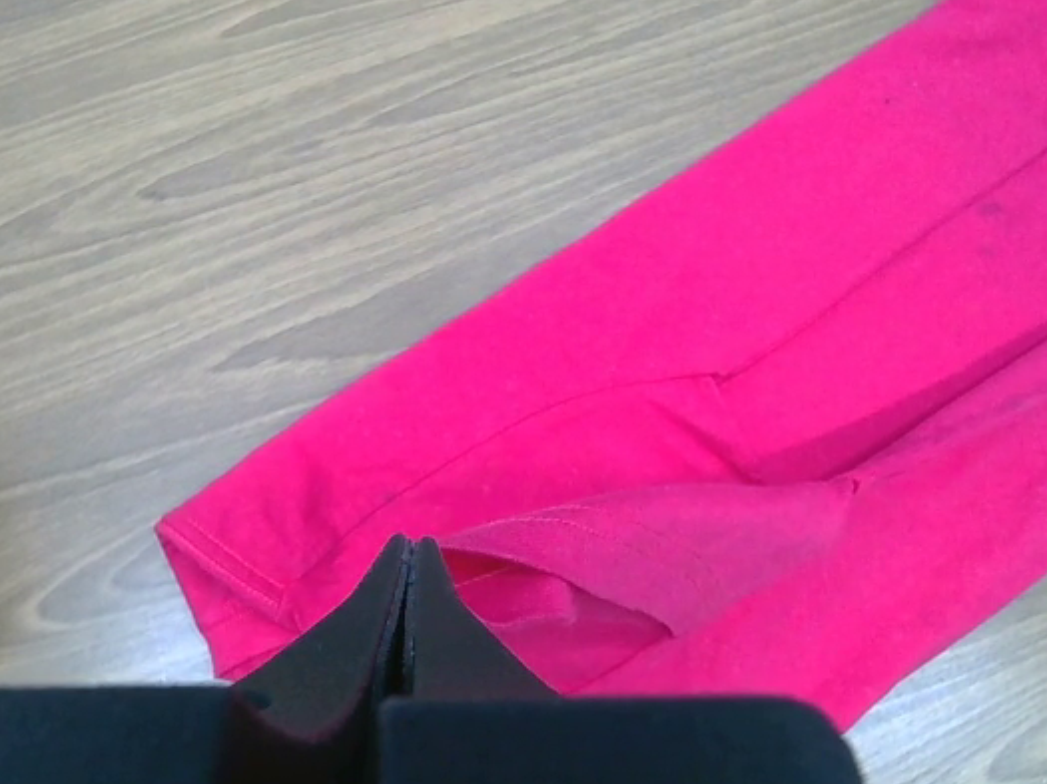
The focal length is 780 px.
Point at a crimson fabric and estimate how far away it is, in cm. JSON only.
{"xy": [750, 445], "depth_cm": 34.7}
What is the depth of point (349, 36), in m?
0.383
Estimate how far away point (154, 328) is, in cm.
35.5
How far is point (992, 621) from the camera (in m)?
0.340
